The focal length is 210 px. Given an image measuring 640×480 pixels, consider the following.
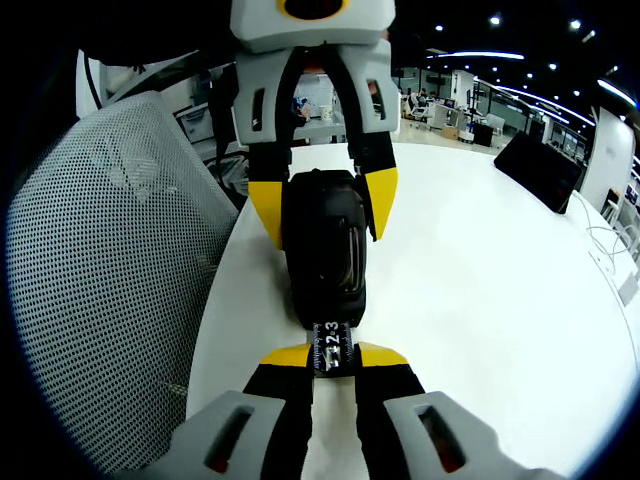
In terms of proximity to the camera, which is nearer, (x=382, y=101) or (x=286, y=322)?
(x=382, y=101)

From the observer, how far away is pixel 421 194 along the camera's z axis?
268 mm

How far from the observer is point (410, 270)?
17.1 cm

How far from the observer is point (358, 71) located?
8.9 cm

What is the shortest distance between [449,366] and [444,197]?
231 mm

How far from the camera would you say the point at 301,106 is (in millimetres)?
871

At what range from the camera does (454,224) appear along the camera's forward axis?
0.217 m

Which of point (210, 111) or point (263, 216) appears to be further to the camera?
point (210, 111)

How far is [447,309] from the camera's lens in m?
0.139

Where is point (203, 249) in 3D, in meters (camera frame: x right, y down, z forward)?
(-0.127, 0.004, 0.190)

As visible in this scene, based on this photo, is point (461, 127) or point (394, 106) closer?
point (394, 106)

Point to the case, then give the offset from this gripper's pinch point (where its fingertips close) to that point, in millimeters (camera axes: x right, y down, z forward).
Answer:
(322, 245), offset (-7, -62, -17)

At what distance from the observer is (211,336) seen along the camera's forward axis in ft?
0.427

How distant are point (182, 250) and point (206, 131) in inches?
45.61

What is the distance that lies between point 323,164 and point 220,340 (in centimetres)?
32.0

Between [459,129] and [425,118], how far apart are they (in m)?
0.930

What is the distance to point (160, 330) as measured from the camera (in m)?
0.118

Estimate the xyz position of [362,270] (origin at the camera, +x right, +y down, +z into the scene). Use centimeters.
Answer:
(1.9, 1.4, 11.6)
